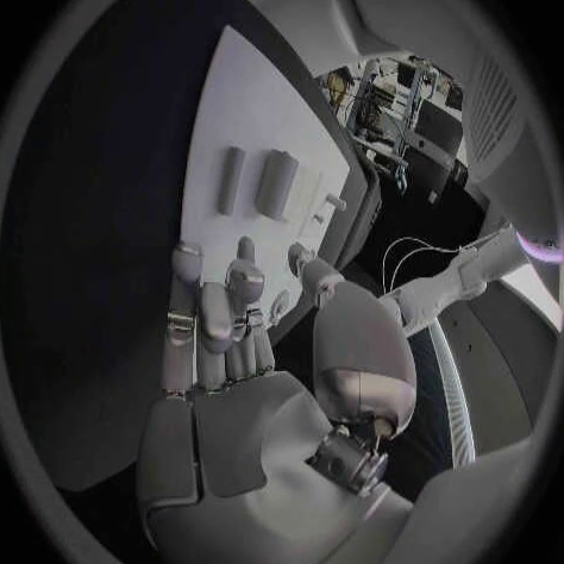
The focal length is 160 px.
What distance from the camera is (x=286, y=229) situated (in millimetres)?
257

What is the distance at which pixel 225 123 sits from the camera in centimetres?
10.3

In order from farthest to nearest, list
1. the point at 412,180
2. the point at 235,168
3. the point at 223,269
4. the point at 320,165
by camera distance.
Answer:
the point at 412,180 → the point at 320,165 → the point at 223,269 → the point at 235,168

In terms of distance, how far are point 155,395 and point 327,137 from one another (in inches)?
17.67

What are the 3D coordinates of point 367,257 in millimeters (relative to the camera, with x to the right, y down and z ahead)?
(1109, -253, 1915)

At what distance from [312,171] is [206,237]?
185 millimetres

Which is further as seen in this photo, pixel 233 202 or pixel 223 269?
pixel 223 269

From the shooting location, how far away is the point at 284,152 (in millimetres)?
145

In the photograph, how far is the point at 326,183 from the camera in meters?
0.29

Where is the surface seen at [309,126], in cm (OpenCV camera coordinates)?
(4.0, -17.0, 17.9)

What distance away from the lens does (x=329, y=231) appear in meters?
0.46

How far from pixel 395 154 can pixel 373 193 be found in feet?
0.95

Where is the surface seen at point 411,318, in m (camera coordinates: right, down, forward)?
(0.321, 0.072, 0.321)

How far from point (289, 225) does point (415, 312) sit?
13.66 inches

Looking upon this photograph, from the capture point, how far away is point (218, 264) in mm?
180

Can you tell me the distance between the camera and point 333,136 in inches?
9.23

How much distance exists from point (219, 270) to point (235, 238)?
0.04 metres

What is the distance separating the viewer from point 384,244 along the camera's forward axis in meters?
1.74

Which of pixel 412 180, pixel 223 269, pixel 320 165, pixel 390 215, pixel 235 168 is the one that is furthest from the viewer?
pixel 390 215

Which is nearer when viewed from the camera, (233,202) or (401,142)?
(233,202)

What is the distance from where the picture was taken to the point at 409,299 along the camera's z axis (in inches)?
13.16

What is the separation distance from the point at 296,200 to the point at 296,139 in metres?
0.08

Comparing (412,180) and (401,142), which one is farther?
(412,180)
